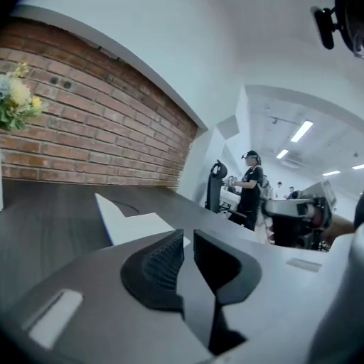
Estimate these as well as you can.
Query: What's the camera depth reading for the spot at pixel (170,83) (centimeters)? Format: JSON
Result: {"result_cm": 48.7}
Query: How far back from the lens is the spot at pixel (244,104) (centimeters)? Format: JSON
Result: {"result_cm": 98.7}
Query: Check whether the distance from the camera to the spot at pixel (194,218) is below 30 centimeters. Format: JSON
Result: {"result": false}
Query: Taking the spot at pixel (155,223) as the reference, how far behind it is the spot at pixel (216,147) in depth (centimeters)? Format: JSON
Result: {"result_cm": 71.8}
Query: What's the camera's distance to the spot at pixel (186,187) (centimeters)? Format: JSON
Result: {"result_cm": 109.9}
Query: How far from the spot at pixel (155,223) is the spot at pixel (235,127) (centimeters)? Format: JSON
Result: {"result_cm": 120.2}
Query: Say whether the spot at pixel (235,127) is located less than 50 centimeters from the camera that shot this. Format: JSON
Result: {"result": false}
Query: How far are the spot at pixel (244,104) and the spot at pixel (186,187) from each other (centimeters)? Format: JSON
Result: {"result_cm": 120.7}
